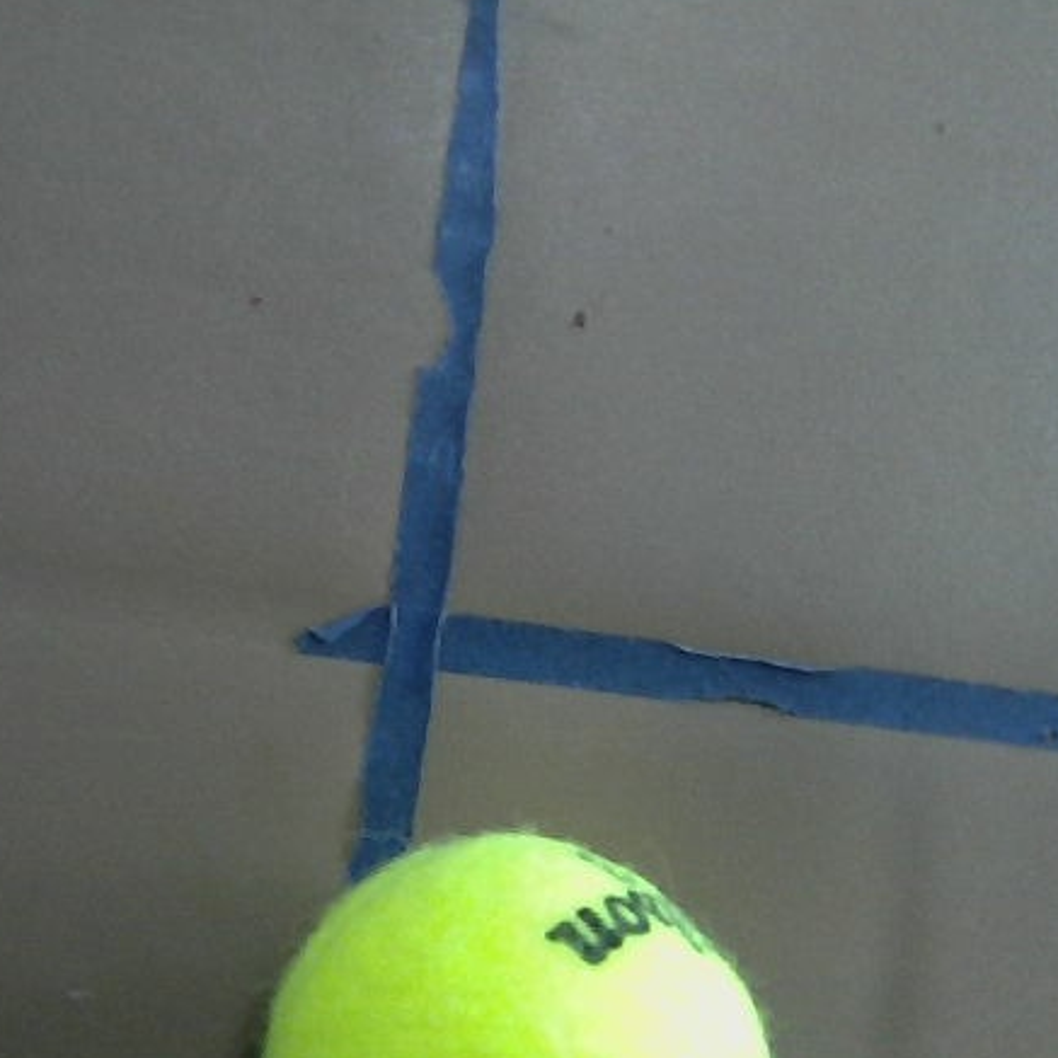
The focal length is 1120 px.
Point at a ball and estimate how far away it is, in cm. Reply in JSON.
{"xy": [504, 984], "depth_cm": 13.2}
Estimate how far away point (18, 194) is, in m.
0.186
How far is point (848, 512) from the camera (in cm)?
19.6
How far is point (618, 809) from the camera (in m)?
0.191
